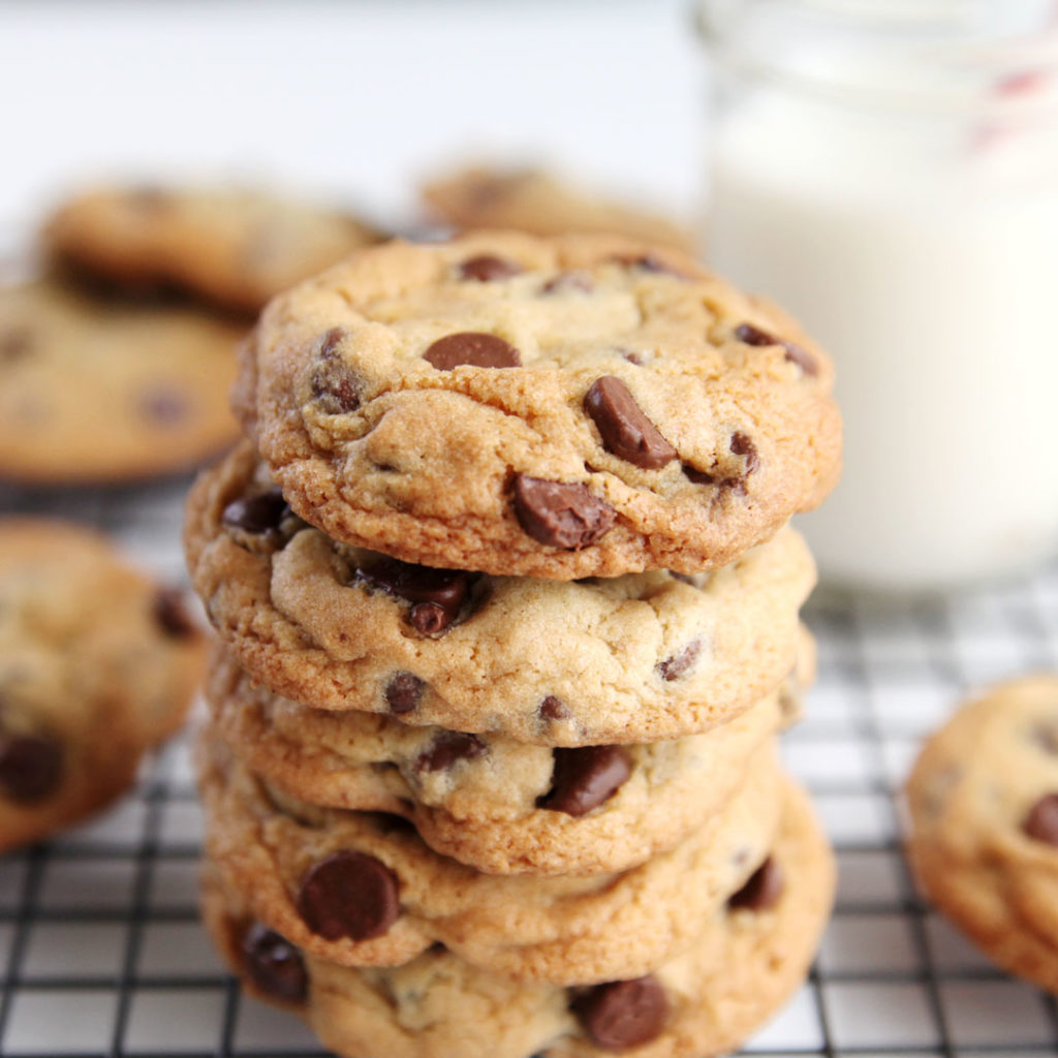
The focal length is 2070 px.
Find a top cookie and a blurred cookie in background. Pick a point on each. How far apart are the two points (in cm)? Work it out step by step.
Top cookie: at (539, 406), depth ~ 24.1 cm
Blurred cookie in background: at (200, 241), depth ~ 40.3 cm
Offset across the image ~ 7.8 cm
Depth offset = 40.3 - 24.1 = 16.2 cm
Total distance = sqrt(offset across the image**2 + depth offset**2) = sqrt(7.8**2 + 16.2**2) = 18.0 cm
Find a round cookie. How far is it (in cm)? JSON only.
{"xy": [490, 627], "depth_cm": 24.4}
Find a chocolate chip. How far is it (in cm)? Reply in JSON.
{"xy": [421, 590], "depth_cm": 24.3}
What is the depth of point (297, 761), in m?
0.260
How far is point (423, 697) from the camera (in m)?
0.244
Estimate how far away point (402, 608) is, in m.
0.244
